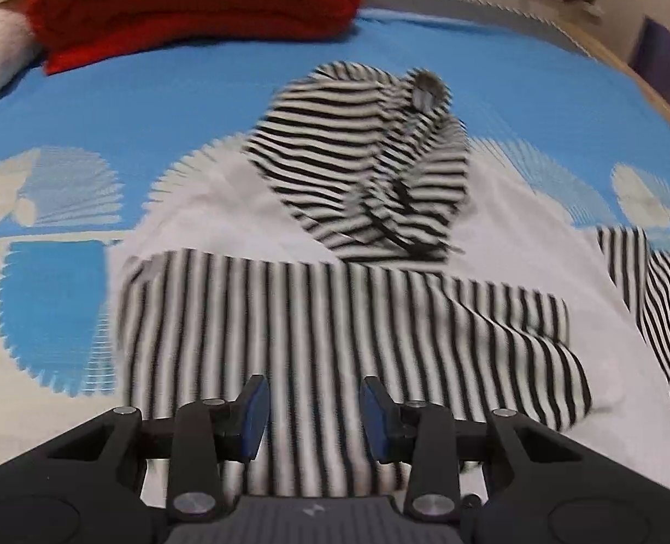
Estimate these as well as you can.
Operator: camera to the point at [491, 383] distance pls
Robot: 0.282 m
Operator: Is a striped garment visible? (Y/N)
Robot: Y
